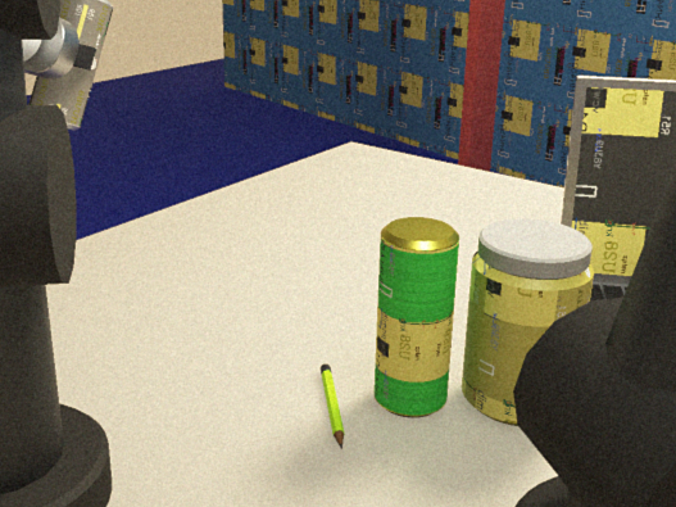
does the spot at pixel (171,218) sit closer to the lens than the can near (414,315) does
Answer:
Nope.
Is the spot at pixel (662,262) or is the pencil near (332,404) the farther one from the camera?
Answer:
pencil near (332,404)
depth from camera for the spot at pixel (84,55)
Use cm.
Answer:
75.8
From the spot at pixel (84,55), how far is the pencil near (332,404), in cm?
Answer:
40.9
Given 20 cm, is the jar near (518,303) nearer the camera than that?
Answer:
Nope.
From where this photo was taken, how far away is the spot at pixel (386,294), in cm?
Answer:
55.7
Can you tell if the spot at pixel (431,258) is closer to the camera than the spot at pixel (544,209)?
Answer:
Yep.
